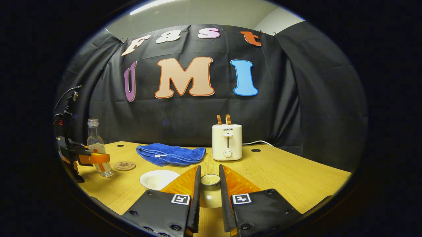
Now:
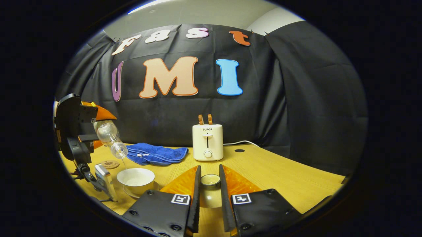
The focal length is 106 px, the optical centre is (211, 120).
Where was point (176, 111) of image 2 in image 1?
[193, 111]
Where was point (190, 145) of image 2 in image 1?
[209, 145]
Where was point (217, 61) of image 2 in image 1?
[231, 61]
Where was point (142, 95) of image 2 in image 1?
[158, 95]
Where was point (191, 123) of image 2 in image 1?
[208, 124]
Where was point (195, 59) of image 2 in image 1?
[210, 59]
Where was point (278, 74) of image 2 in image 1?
[290, 74]
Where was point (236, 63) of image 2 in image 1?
[250, 63]
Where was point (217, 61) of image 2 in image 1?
[232, 61]
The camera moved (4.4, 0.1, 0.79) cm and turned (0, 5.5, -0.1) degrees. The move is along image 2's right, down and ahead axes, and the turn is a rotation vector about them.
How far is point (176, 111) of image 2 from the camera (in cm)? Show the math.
In image 1: (193, 111)
Lens distortion: small
With the camera's turn undone = (193, 111) rotated by (0, -5.5, 0.1) degrees = (182, 111)
Shift in x = 182 - 176 = 6 px, too small to triangulate
Estimated depth: about 65.7 cm
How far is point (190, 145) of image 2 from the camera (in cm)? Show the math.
In image 1: (209, 145)
Lens distortion: small
With the camera's turn undone = (209, 145) rotated by (0, -5.5, 0.1) degrees = (199, 145)
Shift in x = 199 - 190 = 9 px, too small to triangulate
Estimated depth: about 70.7 cm
